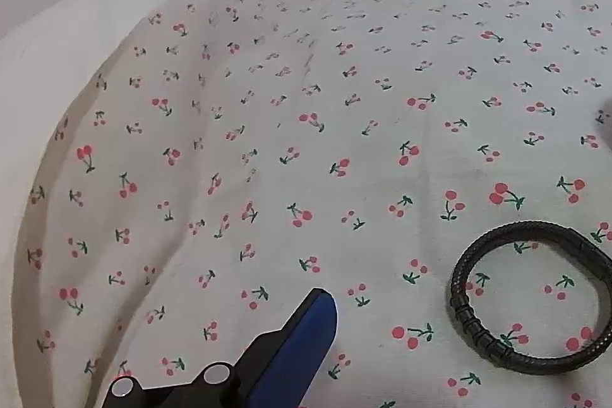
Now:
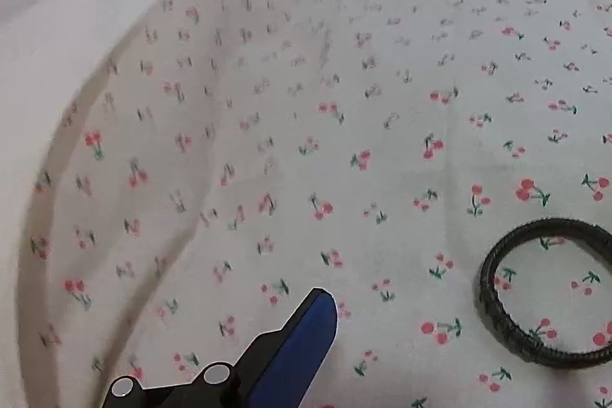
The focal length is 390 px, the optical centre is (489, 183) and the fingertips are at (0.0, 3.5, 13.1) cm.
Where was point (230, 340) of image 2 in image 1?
[213, 344]
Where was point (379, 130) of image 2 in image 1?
[358, 138]
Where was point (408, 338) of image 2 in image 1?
[379, 343]
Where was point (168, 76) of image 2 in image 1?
[156, 90]
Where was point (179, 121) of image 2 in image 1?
[167, 134]
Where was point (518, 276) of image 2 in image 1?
[491, 281]
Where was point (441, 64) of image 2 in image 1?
[420, 70]
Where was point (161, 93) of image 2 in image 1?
[149, 107]
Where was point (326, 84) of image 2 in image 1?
[307, 93]
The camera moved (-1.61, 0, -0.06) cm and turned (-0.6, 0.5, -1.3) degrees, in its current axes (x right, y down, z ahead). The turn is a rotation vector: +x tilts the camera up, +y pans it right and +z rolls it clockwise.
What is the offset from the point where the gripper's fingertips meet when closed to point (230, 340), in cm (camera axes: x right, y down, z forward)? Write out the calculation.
In image 1: (213, 344)
Lens distortion: too large to triangulate
Estimated depth ~ 14.2 cm
Right of the camera ~ -12.2 cm
Down from the camera ~ 7.3 cm
From the fingertips = (right, down, depth) - fingertips = (-12.2, 7.3, 14.2) - (0.0, 3.5, 13.1) = (-12.2, 3.8, 1.1) cm
If I closed now, would that point be between the fingertips? no
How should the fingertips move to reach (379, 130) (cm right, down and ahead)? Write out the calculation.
In image 1: (358, 138)
Lens distortion: too large to triangulate
Estimated depth ~ 23.9 cm
Right of the camera ~ -7.0 cm
Down from the camera ~ -3.4 cm
From the fingertips = (right, down, depth) - fingertips = (-7.0, -3.4, 23.9) - (0.0, 3.5, 13.1) = (-7.0, -6.9, 10.8) cm
If I closed now, would that point be between the fingertips? no
